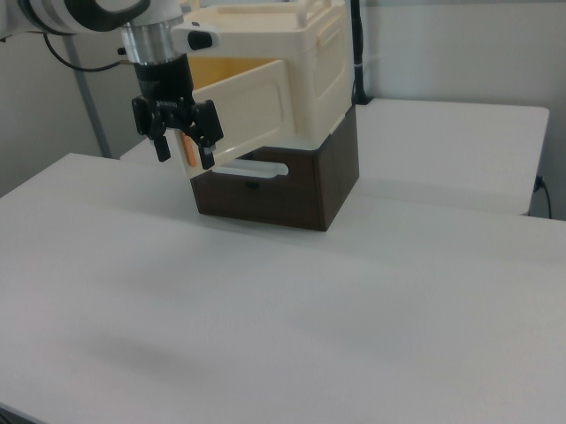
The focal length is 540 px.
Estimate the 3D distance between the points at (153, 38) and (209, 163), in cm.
19.4
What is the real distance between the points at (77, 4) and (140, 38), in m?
0.11
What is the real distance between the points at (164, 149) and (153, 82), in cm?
14.1
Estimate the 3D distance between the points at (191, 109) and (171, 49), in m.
0.09
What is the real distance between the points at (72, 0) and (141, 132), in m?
0.26
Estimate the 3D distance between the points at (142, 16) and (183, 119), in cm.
15.2
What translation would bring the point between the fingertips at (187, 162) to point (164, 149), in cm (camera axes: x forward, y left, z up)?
1.6, 3.8, 2.3
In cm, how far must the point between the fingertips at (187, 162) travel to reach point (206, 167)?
5.0
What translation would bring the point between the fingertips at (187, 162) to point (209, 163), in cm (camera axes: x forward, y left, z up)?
-3.6, -4.0, -0.5
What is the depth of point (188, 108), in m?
0.77
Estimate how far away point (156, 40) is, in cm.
70.7
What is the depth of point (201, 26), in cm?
72.9
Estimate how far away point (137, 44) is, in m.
0.71
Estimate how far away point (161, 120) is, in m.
0.80
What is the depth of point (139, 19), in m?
0.69
